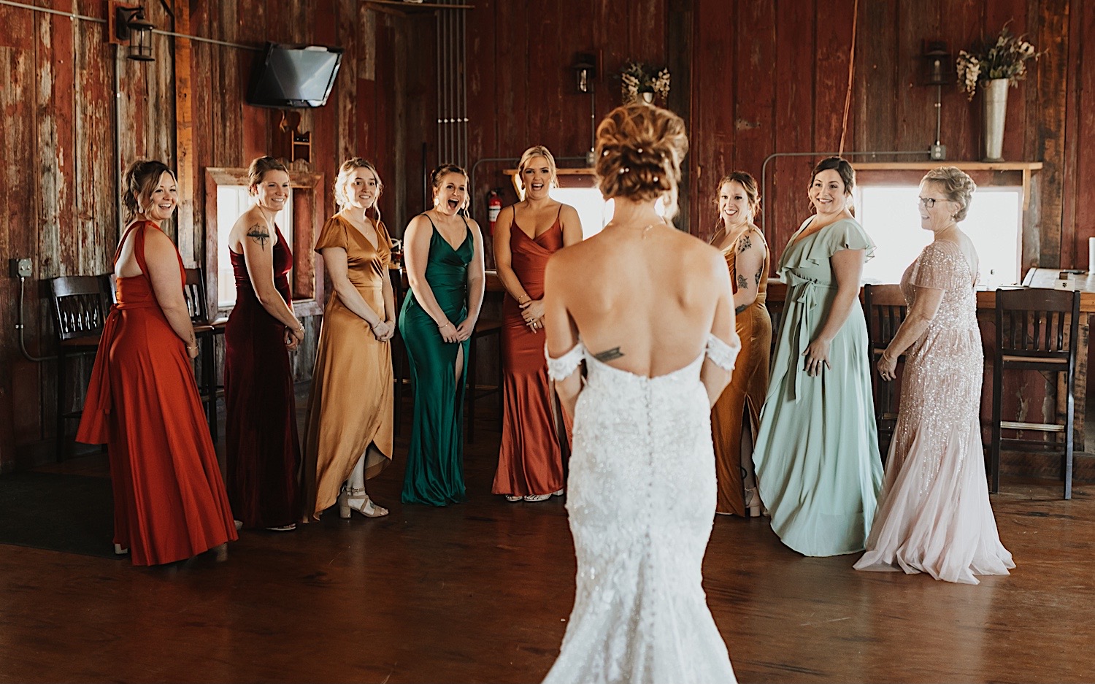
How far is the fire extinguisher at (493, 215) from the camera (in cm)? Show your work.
Endpoints: (493, 190), (492, 234)
Actual size: about 37.5 cm
Apparent size = sqrt((493 - 492)^2 + (234 - 190)^2) = 44 px
Focal length: about 1120 px
Depth = focal length * actual size / apparent size = 1120 * 37.5 / 44 = 954.5 cm
